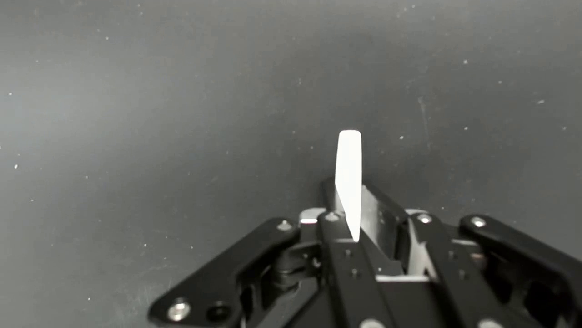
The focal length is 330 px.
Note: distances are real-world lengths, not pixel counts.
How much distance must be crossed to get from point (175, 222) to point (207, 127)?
6.2 cm

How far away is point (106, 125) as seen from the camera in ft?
0.58

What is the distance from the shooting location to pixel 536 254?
0.10m

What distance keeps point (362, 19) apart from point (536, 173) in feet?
0.36

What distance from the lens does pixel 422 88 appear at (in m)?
0.15

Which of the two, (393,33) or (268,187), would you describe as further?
(268,187)

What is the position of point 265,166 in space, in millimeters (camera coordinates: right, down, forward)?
(-14, 0, 174)

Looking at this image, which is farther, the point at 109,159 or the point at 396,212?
the point at 109,159

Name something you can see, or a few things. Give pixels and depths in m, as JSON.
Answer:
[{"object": "spoon", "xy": [350, 175], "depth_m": 0.158}]

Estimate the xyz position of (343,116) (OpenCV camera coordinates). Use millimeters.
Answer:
(24, -23, 160)

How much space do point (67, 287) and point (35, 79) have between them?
0.13 metres

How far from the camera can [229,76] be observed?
15.9 centimetres

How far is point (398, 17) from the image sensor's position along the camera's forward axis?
14.3 cm

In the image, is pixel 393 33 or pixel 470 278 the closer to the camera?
pixel 470 278

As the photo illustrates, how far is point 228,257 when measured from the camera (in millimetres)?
103

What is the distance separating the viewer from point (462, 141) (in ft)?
0.52

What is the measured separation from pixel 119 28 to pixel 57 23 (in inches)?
1.24

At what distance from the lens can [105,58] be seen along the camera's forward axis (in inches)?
6.42
